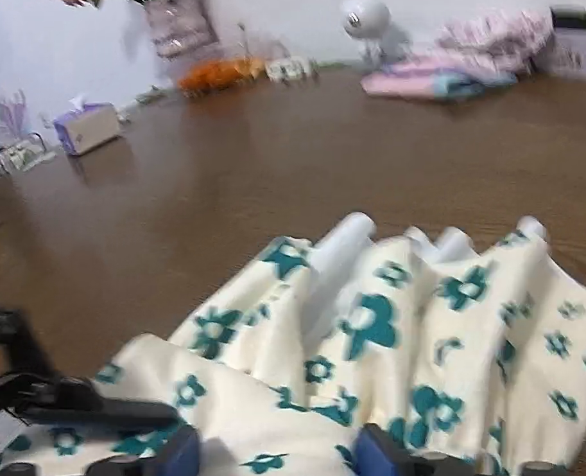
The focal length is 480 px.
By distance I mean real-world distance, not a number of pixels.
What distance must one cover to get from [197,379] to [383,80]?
1.750ft

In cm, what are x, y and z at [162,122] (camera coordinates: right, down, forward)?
(-22.4, -20.9, 80.7)

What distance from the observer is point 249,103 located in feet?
2.46

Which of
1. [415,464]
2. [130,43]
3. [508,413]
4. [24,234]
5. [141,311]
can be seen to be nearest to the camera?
[415,464]

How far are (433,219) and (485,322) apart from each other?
143 millimetres

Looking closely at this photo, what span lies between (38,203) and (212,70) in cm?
46.9

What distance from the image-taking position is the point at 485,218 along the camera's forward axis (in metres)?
0.29

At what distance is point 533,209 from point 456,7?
22.41 inches

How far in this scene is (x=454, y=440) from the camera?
134mm

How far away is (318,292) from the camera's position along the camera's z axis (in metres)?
0.21

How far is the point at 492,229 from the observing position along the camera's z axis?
28.2 cm

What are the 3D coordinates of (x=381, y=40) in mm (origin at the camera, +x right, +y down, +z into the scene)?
(152, -350, 782)

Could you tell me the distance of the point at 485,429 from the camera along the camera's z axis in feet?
0.46

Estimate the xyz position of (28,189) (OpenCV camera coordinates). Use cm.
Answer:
(-44.1, -9.8, 72.1)

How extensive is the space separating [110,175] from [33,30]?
59.90 inches

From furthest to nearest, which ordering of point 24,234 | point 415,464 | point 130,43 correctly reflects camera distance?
1. point 130,43
2. point 24,234
3. point 415,464

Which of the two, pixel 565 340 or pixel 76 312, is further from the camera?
pixel 76 312

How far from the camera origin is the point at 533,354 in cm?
17.3

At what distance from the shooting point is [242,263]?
0.32m

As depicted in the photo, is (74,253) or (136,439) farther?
(74,253)

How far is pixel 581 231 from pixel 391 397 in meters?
0.19

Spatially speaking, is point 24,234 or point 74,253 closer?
point 74,253

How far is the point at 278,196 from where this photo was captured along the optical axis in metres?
0.40
